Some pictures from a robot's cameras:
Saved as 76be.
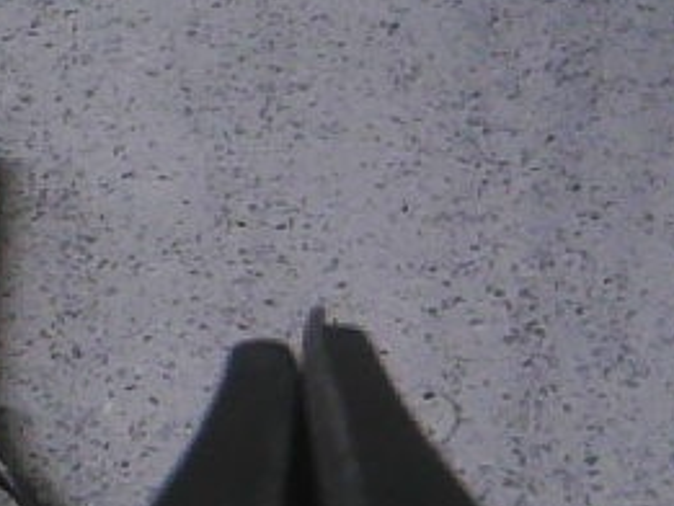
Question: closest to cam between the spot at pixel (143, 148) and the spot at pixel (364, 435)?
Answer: the spot at pixel (364, 435)

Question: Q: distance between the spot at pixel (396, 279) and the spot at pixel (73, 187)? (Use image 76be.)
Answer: about 3.8in

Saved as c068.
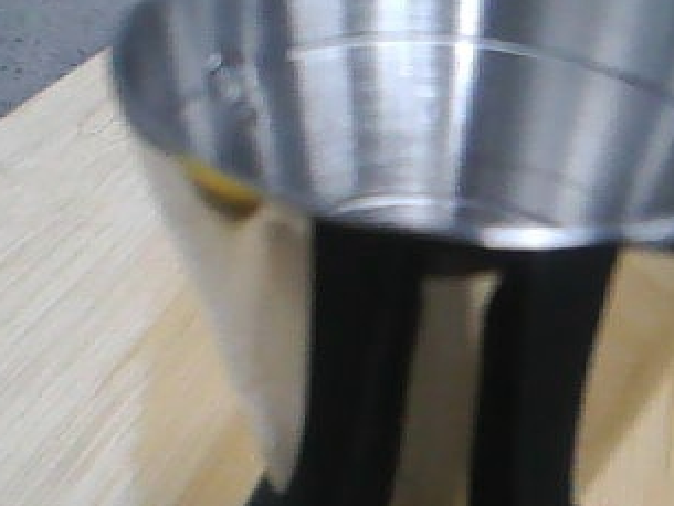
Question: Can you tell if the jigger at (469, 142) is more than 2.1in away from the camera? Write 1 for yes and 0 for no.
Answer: 1

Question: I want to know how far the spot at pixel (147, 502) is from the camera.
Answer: about 7.5in

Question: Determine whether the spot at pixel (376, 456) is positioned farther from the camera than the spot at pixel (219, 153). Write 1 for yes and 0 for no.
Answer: 0

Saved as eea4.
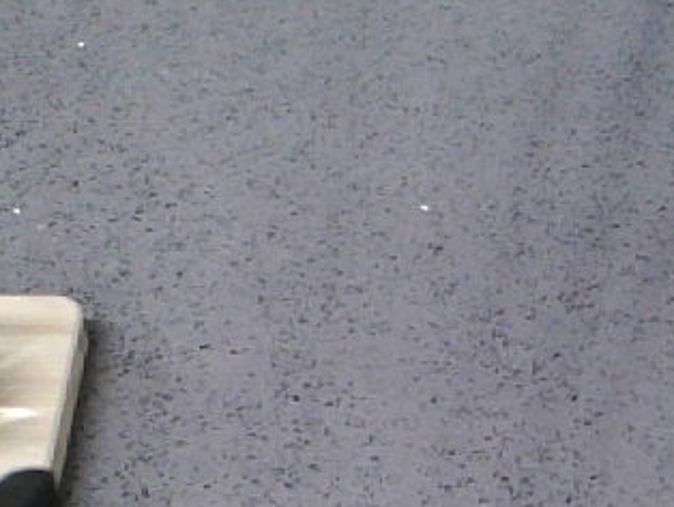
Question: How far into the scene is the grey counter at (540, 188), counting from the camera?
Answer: about 16.8in

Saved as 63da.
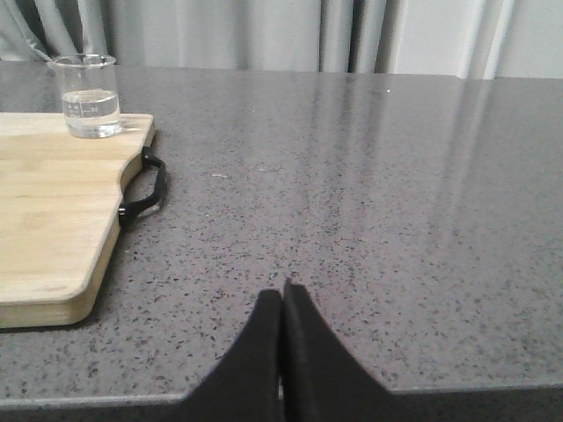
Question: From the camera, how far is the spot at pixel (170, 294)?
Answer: about 8.9in

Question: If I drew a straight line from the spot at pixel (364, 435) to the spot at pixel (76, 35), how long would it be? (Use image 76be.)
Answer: about 12.6in

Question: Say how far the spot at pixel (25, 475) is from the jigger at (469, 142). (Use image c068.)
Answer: about 4.7in

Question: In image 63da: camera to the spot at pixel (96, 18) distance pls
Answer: about 26.5in

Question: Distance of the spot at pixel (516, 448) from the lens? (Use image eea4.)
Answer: about 13.2in

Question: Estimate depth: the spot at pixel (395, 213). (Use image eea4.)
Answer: about 16.2in

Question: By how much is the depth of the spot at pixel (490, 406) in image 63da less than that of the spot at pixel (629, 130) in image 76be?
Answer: 7.0in

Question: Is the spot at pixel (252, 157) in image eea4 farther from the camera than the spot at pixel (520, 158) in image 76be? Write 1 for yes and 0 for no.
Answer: 1

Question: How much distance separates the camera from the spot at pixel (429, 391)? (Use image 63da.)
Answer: about 7.2in

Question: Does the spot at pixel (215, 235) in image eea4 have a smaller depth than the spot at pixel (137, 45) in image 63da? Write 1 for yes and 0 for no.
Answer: 1

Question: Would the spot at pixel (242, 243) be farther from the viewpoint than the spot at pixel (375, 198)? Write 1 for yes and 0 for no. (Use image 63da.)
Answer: 0

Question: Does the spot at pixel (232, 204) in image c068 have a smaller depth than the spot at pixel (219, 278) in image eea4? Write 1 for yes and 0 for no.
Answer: 1

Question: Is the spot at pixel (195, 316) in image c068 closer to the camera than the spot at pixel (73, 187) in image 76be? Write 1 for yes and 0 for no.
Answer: 1

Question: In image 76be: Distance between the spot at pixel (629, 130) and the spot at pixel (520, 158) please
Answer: about 1.3in

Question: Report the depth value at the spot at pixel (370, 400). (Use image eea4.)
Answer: about 13.6in

